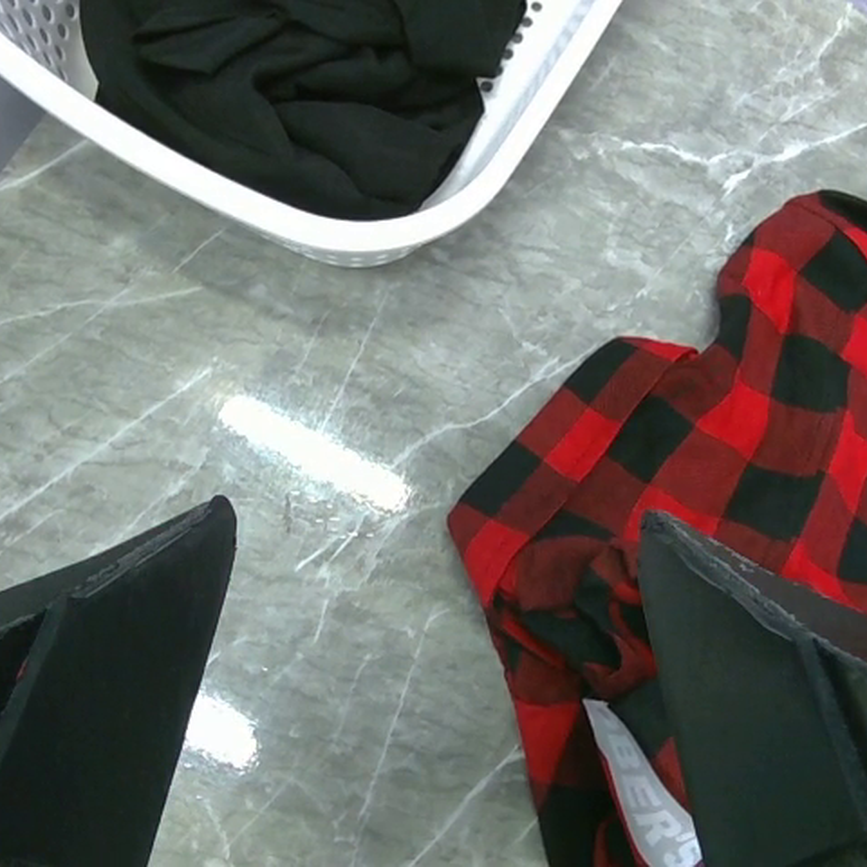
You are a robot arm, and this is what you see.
axial distance tip to the basket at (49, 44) - 243 mm
the white label range from camera - 254 mm
lateral correction for the checked fabric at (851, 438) - Right
